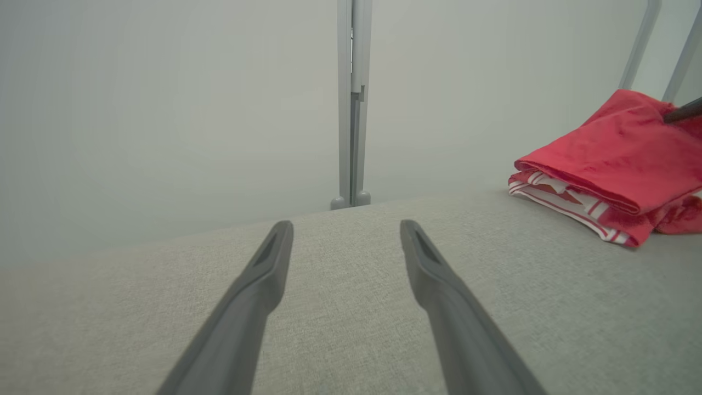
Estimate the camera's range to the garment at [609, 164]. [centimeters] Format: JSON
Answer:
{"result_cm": 32.0}
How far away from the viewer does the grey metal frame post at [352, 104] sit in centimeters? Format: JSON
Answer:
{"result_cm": 59.2}
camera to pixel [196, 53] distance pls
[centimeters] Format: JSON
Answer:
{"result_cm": 44.3}
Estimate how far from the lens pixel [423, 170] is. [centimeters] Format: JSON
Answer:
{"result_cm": 73.9}
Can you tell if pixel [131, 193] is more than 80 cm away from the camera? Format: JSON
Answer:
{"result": false}
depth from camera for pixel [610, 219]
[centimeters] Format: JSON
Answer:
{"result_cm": 28.0}
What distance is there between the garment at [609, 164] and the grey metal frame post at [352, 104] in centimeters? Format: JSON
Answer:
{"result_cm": 44.2}
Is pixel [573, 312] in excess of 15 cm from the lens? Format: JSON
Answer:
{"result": true}
